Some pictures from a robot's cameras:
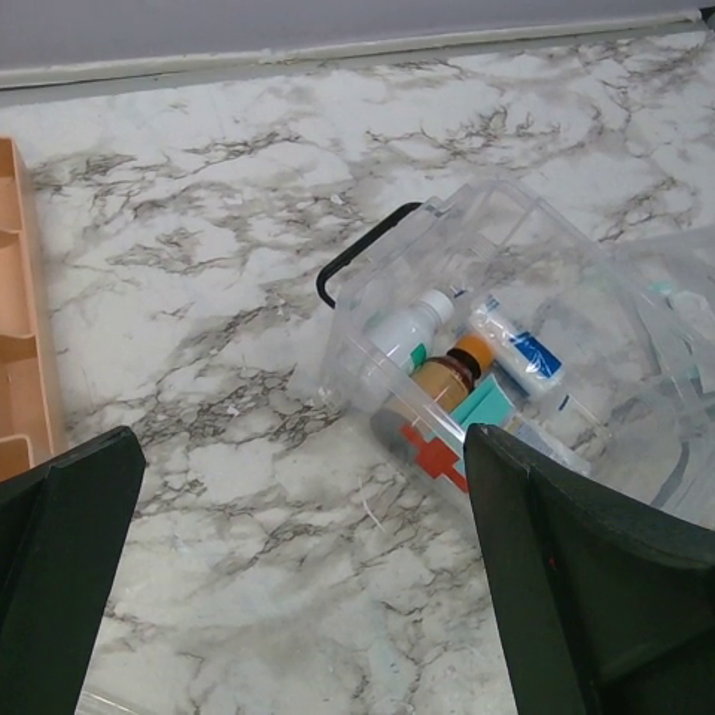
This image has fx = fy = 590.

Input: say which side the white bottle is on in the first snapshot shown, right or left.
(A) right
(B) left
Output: (A)
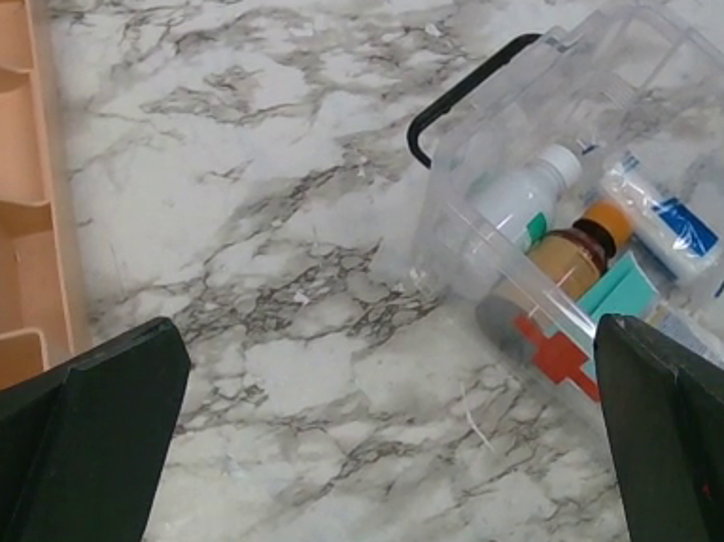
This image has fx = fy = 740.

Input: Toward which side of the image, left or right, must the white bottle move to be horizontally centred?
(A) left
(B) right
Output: (A)
